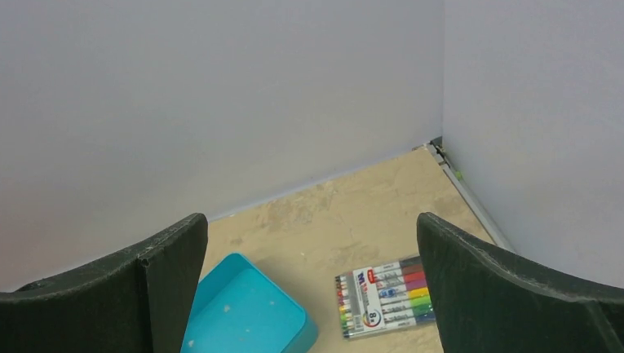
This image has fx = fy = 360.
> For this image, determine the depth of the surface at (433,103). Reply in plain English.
The surface at (433,103) lies at roughly 25.4in from the camera.
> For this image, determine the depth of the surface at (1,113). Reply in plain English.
The surface at (1,113) lies at roughly 19.5in from the camera.
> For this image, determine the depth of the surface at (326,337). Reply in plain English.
The surface at (326,337) lies at roughly 19.6in from the camera.
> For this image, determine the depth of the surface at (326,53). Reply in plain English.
The surface at (326,53) lies at roughly 21.2in from the camera.
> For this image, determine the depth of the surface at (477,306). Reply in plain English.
The surface at (477,306) lies at roughly 3.7in from the camera.
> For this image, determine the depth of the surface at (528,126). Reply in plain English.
The surface at (528,126) lies at roughly 16.4in from the camera.
